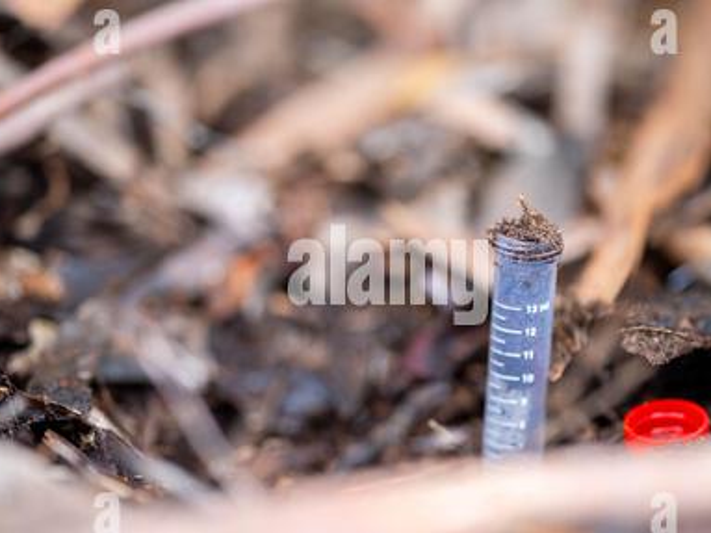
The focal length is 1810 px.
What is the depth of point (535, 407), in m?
0.49
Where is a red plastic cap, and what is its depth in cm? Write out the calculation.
Pixel: (665, 424)
Edges: (624, 428), (708, 418)
Span in the image = √((708 - 624)² + (428 - 418)²) = 85 px
Actual span ≈ 2.2 cm
Depth = focal length × actual span / span in the image = 1810 × 2.2 / 85 = 46.8 cm
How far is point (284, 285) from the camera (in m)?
0.61
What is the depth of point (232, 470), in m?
0.52
